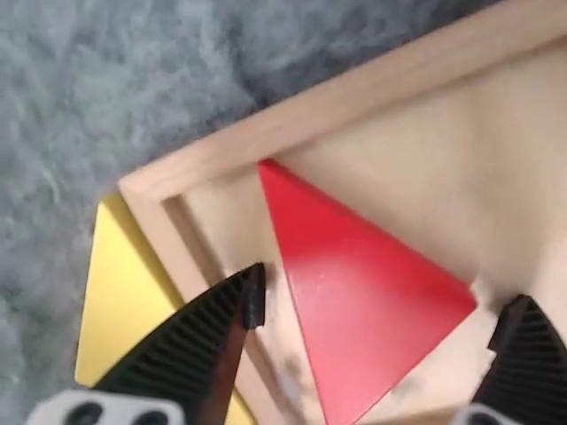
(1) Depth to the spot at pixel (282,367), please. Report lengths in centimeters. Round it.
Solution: 13 cm
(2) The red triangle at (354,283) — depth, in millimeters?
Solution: 111 mm
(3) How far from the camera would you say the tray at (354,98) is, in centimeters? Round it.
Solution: 9 cm
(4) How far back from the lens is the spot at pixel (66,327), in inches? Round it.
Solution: 5 in
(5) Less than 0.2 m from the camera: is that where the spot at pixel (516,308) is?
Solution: Yes
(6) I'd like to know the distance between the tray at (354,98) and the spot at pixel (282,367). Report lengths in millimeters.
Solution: 90 mm
